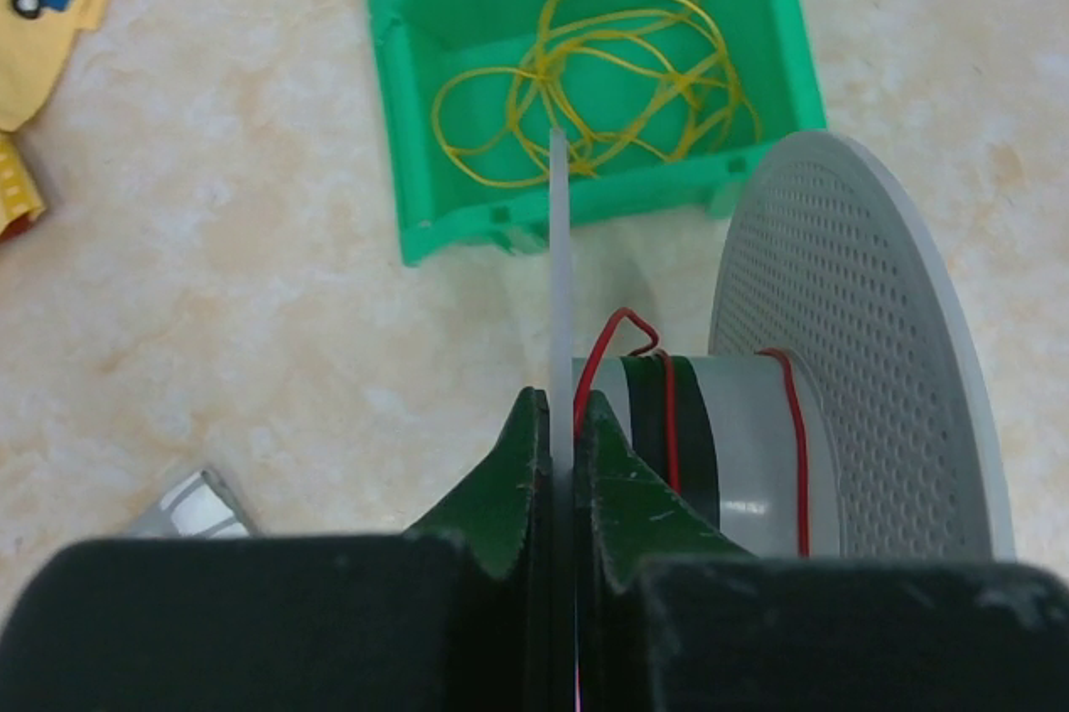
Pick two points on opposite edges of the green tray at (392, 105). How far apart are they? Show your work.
Real span ≈ 18.2 cm
Edges: (382, 84), (809, 34)
Span in pixels = √((809 − 382)² + (84 − 34)²) = 430 px
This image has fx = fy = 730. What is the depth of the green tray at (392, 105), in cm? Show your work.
Depth = focal length × real span ÷ span in pixels = 730 × 18.2 ÷ 430 = 30.9 cm
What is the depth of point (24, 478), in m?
0.37
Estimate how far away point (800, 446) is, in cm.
16.0
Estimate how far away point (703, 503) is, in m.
0.16
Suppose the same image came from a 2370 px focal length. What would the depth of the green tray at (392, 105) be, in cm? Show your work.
Depth = focal length × real span ÷ span in pixels = 2370 × 18.2 ÷ 430 = 100.3 cm
